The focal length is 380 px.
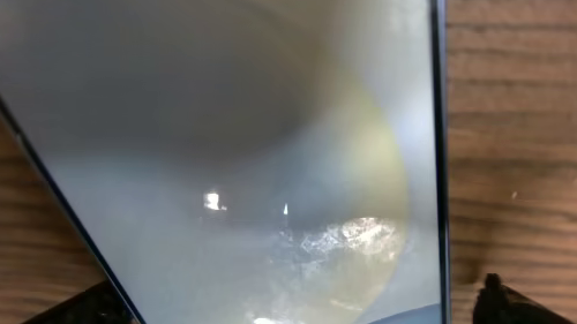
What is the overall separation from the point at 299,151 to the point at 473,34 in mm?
40

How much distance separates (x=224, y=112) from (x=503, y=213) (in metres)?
0.070

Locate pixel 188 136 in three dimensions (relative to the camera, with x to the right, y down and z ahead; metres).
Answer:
(-0.020, -0.005, 0.077)

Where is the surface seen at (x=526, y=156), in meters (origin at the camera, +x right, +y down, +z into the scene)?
(0.053, -0.001, 0.080)

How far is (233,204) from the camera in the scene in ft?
0.281

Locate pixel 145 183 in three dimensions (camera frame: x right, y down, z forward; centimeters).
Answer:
(-3.1, 0.5, 8.3)

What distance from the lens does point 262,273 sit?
0.096 meters

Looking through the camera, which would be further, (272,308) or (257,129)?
(272,308)

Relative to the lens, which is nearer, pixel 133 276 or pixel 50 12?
pixel 50 12

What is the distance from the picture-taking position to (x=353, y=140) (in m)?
0.078

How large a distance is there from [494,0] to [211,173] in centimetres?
6.4

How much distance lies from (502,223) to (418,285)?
0.027m

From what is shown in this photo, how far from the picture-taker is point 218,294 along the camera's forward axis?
9.9cm

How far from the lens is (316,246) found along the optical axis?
0.092 meters

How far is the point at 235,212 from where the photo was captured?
8.7cm

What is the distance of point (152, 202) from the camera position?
0.085 meters

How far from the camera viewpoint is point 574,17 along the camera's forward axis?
0.066 m

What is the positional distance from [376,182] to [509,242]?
0.134ft

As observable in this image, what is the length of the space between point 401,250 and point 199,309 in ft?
0.184

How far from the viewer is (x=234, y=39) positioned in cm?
6.8
